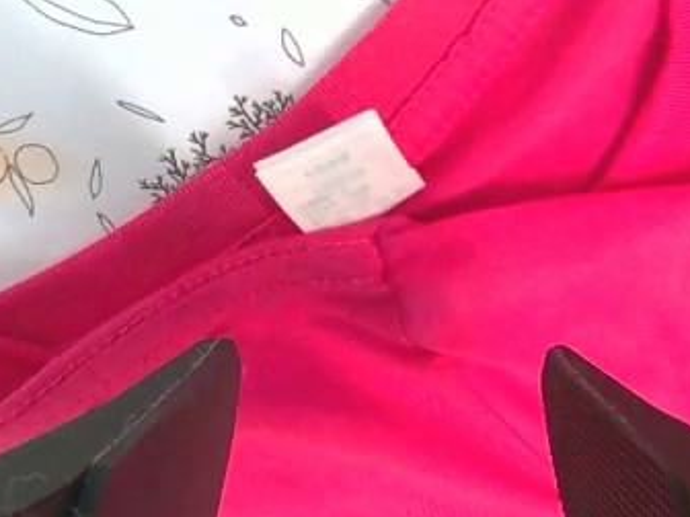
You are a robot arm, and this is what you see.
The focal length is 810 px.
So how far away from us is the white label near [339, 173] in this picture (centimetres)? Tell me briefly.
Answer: About 16.2 centimetres.
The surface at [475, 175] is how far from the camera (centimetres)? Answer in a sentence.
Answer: The surface at [475, 175] sits about 16.8 centimetres away.
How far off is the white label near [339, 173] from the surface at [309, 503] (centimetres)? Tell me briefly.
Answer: Roughly 8.2 centimetres.
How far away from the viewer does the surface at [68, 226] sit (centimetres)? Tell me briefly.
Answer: Close to 16.8 centimetres.
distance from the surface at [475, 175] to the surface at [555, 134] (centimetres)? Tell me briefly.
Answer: Roughly 1.9 centimetres in a straight line.
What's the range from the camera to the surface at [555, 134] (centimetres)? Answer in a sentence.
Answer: Its depth is about 16.6 centimetres.
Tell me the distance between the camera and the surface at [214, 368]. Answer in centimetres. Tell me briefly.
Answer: About 13.4 centimetres from the camera.
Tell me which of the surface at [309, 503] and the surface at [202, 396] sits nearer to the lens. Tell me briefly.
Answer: Going with the surface at [202, 396].
